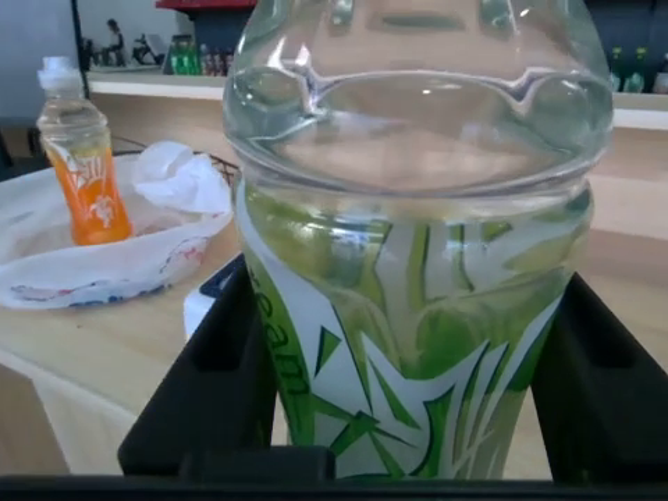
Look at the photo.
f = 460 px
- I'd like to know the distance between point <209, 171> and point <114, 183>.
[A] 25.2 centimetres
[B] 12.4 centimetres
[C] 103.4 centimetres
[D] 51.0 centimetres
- [B] 12.4 centimetres
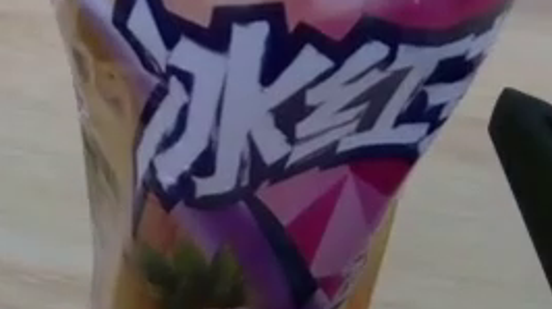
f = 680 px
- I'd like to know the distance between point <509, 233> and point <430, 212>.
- 2.6 centimetres
